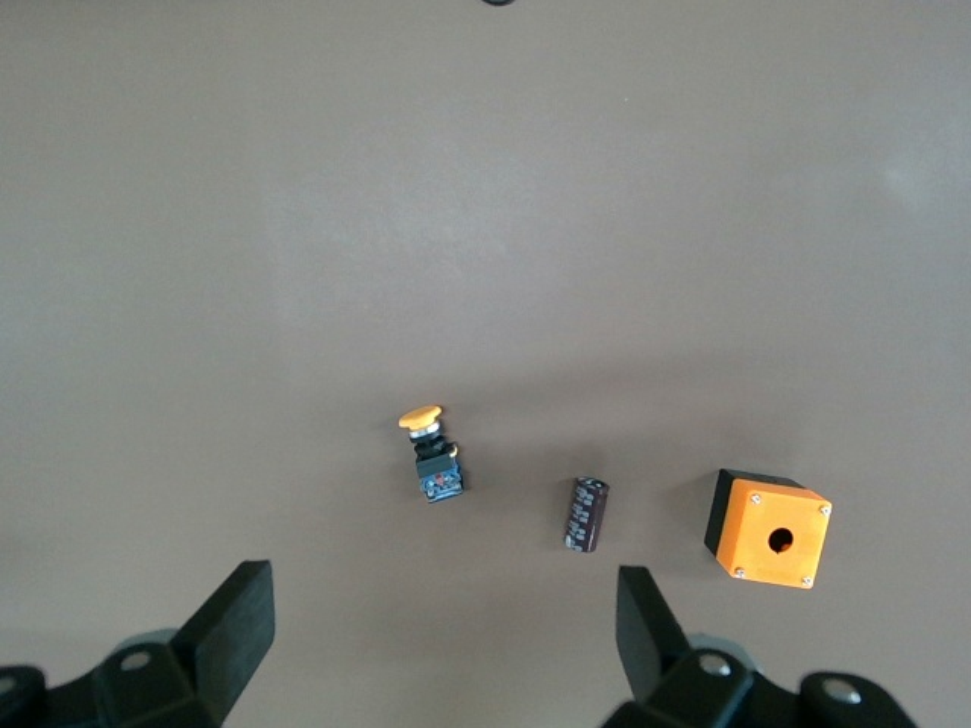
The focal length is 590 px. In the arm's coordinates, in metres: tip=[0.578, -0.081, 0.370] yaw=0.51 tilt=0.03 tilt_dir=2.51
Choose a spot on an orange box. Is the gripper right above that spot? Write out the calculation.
Orange box: pixel (766, 522)
Spot straight below the gripper: (478, 394)
Gap right in the picture ≈ 0.238 m
Gap up in the picture ≈ -0.102 m
Picture right, in the arm's axes = (cos(yaw), sin(yaw)) = (cos(0.51), sin(0.51)) = (0.873, 0.488)
Picture up, in the arm's axes = (-sin(yaw), cos(yaw)) = (-0.488, 0.873)
Move = gap right × picture right + gap up × picture up = 0.238 × (0.873, 0.488) + (-0.102) × (-0.488, 0.873) = (0.258, 0.027) m
Target = tip + move = (0.578, -0.081) + (0.258, 0.027) = (0.836, -0.054) m
Length of the move = √(0.258² + 0.027²) = 0.259 m
Lined up (within 0.02 m)? 0.259 ≥ 0.02, so no
